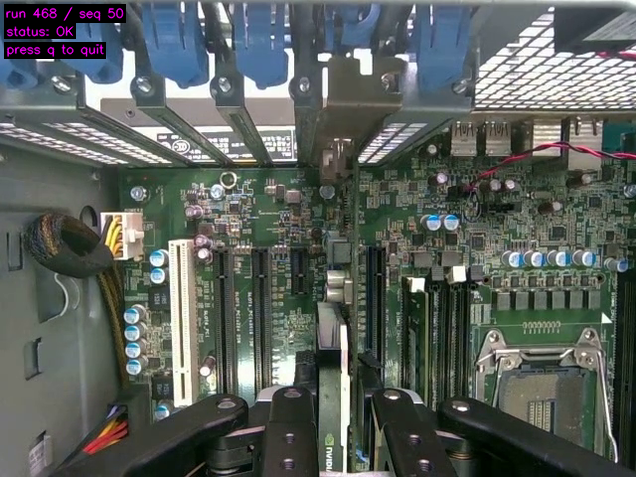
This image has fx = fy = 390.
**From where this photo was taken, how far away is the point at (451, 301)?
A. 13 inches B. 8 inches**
B. 8 inches

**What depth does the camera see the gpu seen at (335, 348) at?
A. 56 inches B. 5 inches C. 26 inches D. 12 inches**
B. 5 inches

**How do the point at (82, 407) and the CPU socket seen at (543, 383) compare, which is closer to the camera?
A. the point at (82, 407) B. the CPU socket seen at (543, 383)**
A. the point at (82, 407)

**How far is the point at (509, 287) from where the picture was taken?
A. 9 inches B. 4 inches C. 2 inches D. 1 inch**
A. 9 inches

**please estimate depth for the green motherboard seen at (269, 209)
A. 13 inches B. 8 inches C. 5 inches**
B. 8 inches

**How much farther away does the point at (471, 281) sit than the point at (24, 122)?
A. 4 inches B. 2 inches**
A. 4 inches

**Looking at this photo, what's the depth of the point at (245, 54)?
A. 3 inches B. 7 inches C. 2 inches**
A. 3 inches

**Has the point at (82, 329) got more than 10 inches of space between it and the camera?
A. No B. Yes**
A. No

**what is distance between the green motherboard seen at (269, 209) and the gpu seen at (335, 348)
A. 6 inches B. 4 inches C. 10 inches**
B. 4 inches

